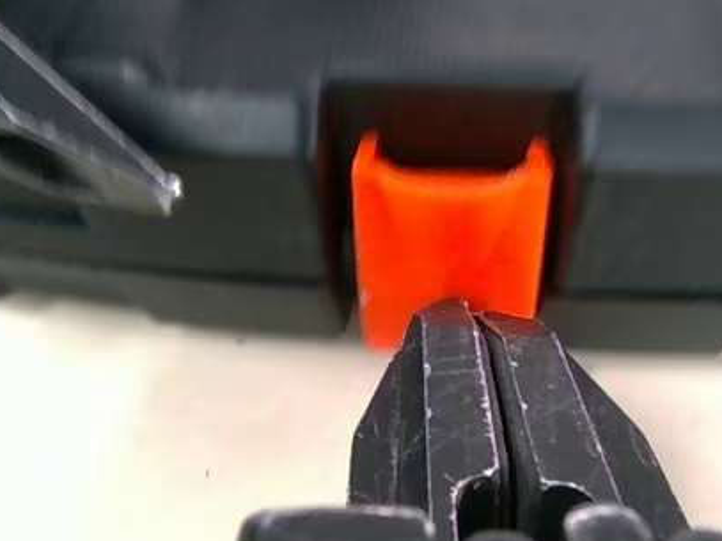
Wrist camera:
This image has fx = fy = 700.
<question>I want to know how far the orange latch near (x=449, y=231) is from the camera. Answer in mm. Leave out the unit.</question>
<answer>97</answer>
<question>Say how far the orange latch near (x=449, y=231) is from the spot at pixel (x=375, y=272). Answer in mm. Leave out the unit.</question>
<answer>14</answer>
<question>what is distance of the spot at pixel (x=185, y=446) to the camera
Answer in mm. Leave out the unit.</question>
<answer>129</answer>
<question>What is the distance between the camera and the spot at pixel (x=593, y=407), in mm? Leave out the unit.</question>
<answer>68</answer>
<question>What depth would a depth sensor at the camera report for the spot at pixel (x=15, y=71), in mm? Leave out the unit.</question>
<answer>83</answer>
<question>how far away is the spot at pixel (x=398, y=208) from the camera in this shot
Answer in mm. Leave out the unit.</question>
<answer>96</answer>
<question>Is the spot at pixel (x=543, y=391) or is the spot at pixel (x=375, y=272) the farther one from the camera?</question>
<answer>spot at pixel (x=375, y=272)</answer>
